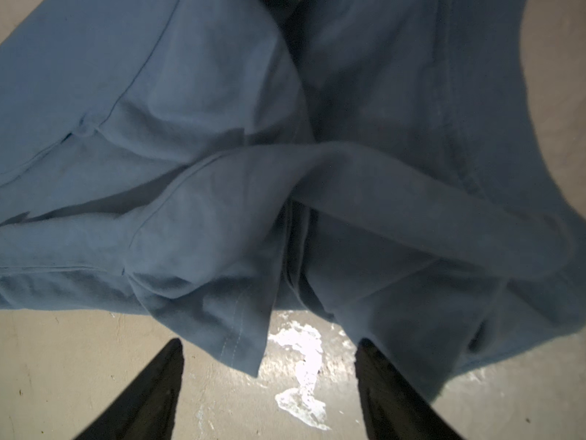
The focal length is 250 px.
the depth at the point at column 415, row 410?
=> Roughly 6.7 centimetres from the viewpoint.
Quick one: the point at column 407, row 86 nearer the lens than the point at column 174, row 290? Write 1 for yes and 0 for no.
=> 1
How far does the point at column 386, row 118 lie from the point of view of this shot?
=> 11.8 centimetres from the camera.
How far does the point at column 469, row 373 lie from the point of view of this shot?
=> 12.5 centimetres from the camera.
